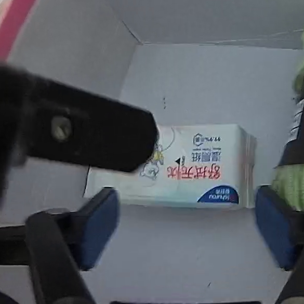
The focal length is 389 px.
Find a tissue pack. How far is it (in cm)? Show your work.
Position in the image: (204, 159)
Edges: (169, 206), (171, 126)
Apparent span = sqrt((171 - 169)^2 + (206 - 126)^2) = 80 px
Physical span ≈ 4.2 cm
Distance from the camera = focal length * physical span / apparent span = 389 * 4.2 / 80 = 20.4 cm
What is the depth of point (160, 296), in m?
0.19
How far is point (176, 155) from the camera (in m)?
0.20
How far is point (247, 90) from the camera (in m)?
0.23
